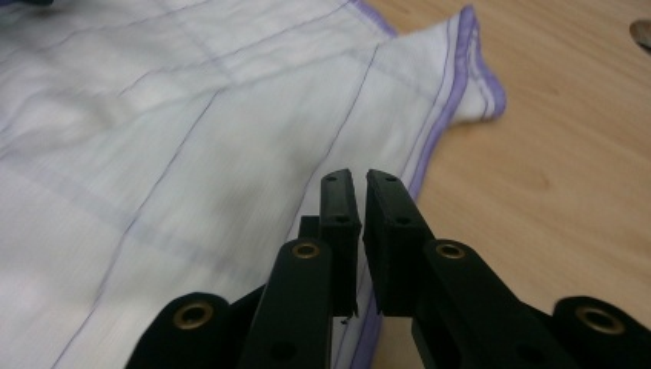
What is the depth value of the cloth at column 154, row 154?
140 mm.
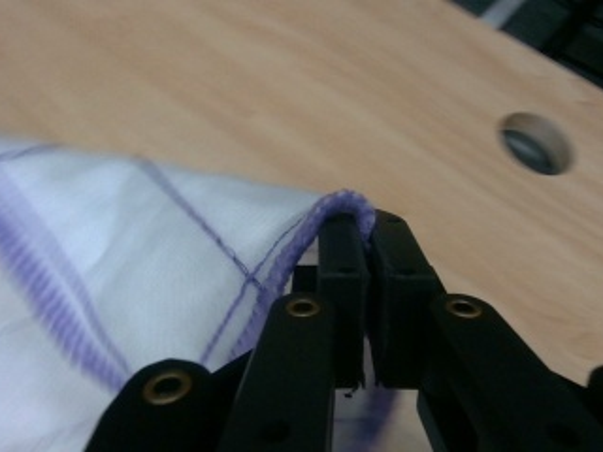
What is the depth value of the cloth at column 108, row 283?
173 mm.
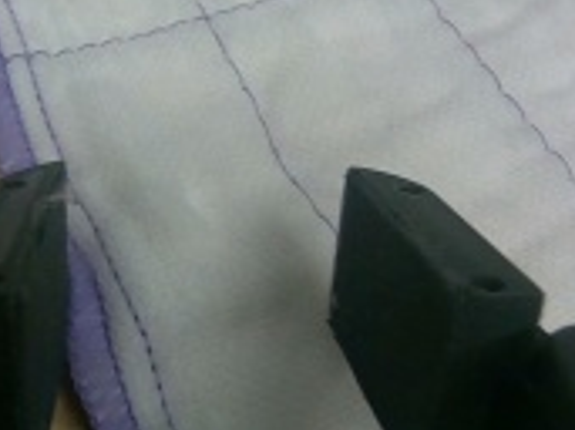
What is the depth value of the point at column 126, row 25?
133 mm.
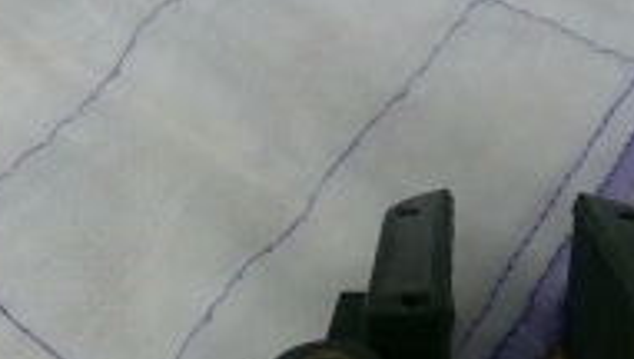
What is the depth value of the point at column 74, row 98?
143 mm.
